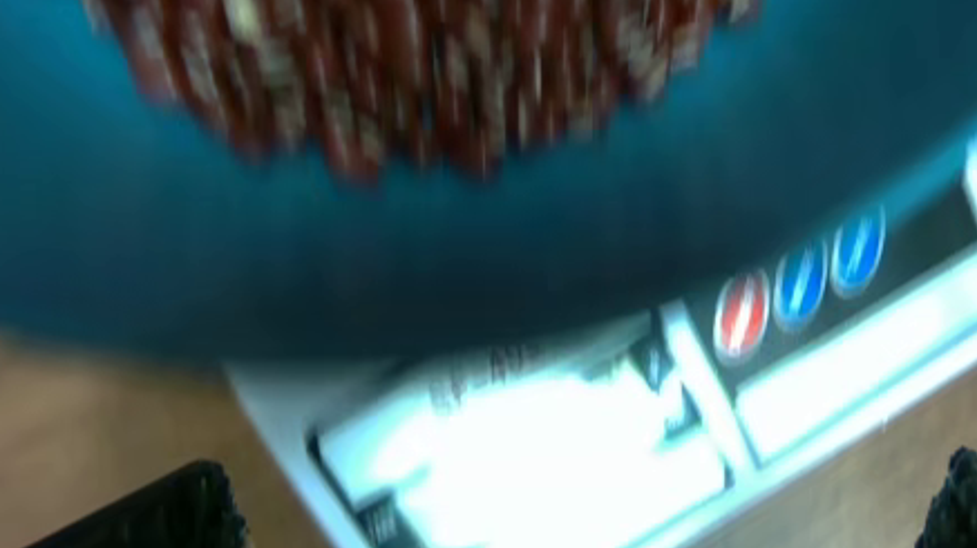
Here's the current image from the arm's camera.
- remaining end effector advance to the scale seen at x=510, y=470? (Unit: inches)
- 1.5 in
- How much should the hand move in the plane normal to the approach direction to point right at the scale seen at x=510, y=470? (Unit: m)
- 0.016 m to the left; 0.030 m down
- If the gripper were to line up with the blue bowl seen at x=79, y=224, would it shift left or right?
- left
